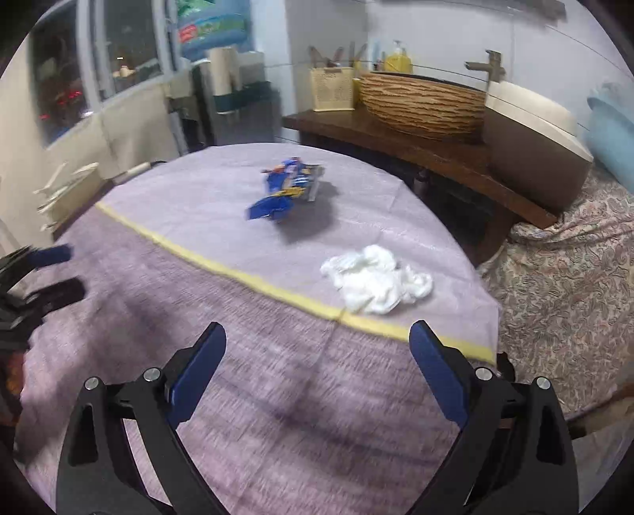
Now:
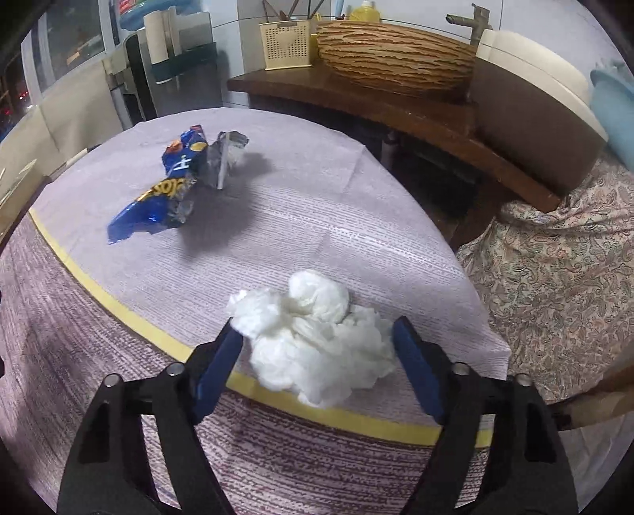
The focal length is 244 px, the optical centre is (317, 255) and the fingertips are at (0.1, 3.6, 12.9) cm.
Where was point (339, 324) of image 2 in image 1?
[393, 271]
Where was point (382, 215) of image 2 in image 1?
[415, 224]
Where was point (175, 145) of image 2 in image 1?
[279, 168]
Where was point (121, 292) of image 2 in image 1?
[231, 262]
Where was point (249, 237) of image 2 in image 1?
[330, 232]
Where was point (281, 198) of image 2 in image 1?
[349, 211]
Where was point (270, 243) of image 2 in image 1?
[345, 235]
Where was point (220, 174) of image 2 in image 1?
[314, 191]
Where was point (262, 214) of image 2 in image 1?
[337, 220]
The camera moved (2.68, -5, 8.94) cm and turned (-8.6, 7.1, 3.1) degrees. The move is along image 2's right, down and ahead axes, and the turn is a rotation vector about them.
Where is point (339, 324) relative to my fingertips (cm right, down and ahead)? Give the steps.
Same point in image 1: (393, 271)
Lens distortion: small
Corrected for the turn = (393, 271) rotated by (8.6, -7.1, -3.1) degrees = (361, 231)
Disparity in y = 231 − 324 = -93 px
Pixels from centre = 231 − 255 = -24 px
Depth = (focal length × move down − pixels from centre × move ahead) / disparity = (244 × (-5) − (-24) × 8.94) / (-93) = (-1220 − (-214.56)) / (-93) = -1005.44 / (-93) = 10.8 cm
Right of the camera = (x − centre x) × depth / focal length = (339 − 317) × 10.8 / 244 = 1.0 cm
Down from the camera = (y − centre y) × depth / focal length = (324 − 255) × 10.8 / 244 = 3.1 cm
Offset = (right, down, depth) − fingertips = (1.0, 3.1, 10.8) − (0.1, 3.6, 12.9) = (0.9, -0.5, -2.1) cm
If I closed now, would that point be between the fingertips? maybe
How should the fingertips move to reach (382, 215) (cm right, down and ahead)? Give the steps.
Same point in image 1: (415, 224)
Lens distortion: small
Corrected for the turn = (415, 224) rotated by (8.6, -7.1, -3.1) degrees = (381, 183)
Disparity in y = 183 − 215 = -32 px
Pixels from centre = 183 − 255 = -72 px
Depth = (focal length × move down − pixels from centre × move ahead) / disparity = (244 × (-5) − (-72) × 8.94) / (-32) = (-1220 − (-643.68)) / (-32) = -576.32 / (-32) = 18.0 cm
Right of the camera ≈ 4.9 cm
Down from the camera ≈ -3.1 cm
Offset = (right, down, depth) − fingertips = (4.9, -3.1, 18.0) − (0.1, 3.6, 12.9) = (4.8, -6.7, 5.1) cm
If I closed now, would that point be between the fingertips? no
